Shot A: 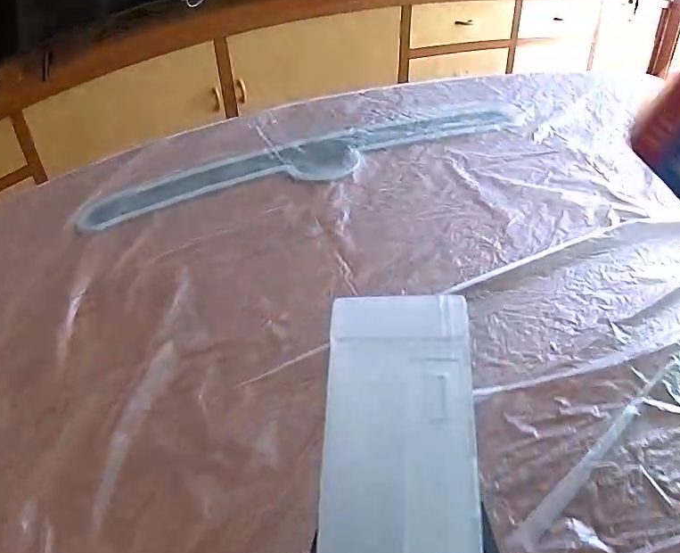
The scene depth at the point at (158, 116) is 147.5cm.
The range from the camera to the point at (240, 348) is 20.9cm.
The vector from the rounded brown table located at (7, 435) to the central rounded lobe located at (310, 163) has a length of 20.5cm.
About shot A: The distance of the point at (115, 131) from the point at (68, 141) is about 13.8cm.
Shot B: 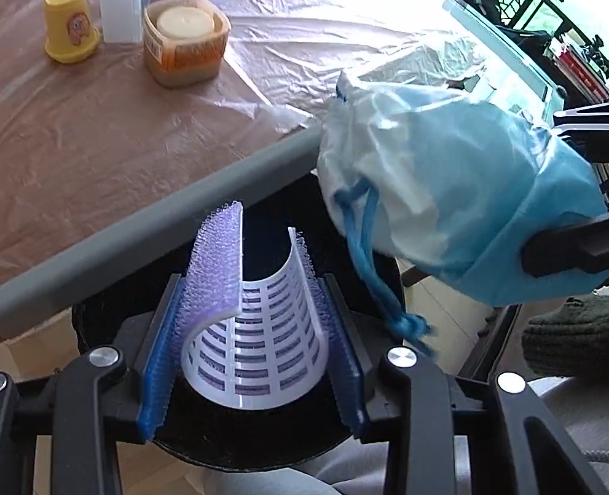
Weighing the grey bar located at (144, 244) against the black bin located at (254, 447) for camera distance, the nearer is the grey bar.
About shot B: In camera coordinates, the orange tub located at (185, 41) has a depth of 16.6cm.
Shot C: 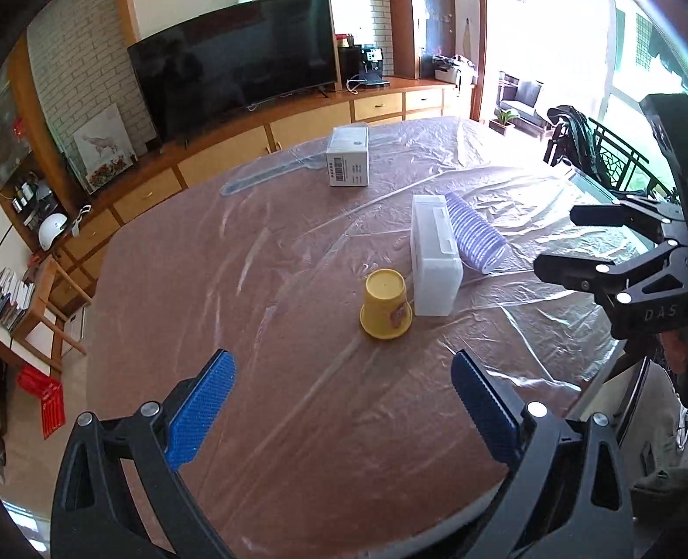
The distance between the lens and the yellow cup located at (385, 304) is 15.1cm.
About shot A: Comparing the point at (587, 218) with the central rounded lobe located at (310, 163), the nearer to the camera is the point at (587, 218).
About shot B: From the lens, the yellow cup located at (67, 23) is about 15.1cm away.
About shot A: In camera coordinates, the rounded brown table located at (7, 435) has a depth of 18.4cm.
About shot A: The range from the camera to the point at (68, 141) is 137.5cm.
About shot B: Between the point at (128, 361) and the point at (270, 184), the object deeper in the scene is the point at (270, 184).
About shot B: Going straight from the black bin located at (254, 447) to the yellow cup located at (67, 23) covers 27.6cm.
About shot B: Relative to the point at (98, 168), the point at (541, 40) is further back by 115.3cm.
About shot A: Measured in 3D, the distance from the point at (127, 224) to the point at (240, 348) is 11.4cm.
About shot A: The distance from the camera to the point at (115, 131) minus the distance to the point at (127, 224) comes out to 116.1cm.
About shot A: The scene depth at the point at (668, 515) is 14.6cm.
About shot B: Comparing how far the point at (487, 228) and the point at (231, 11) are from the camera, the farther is the point at (231, 11).
